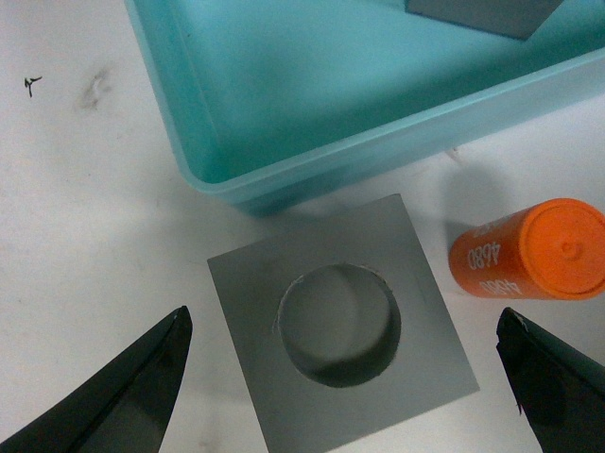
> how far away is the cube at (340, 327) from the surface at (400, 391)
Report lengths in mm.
approximately 35 millimetres
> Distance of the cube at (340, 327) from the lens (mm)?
approximately 166 millimetres
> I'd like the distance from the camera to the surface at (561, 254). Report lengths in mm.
approximately 158 millimetres
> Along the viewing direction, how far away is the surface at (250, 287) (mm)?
approximately 157 millimetres
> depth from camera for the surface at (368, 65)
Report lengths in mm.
approximately 258 millimetres
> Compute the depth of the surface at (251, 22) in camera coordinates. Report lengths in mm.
approximately 264 millimetres
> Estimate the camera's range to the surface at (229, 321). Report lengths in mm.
approximately 155 millimetres
